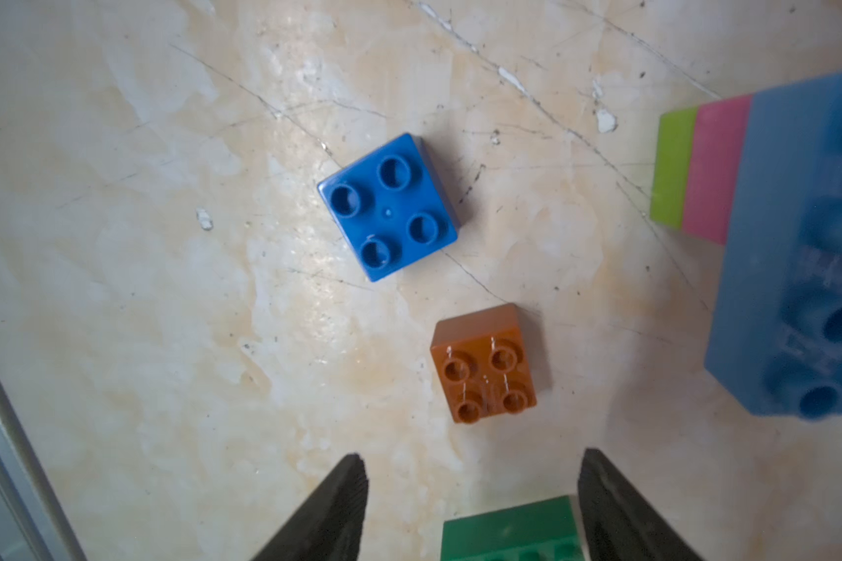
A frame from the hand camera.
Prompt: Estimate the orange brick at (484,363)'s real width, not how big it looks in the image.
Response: ~1.2 inches

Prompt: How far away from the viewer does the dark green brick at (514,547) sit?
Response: ~5.8 inches

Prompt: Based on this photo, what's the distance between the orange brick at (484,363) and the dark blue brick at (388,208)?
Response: ~2.3 inches

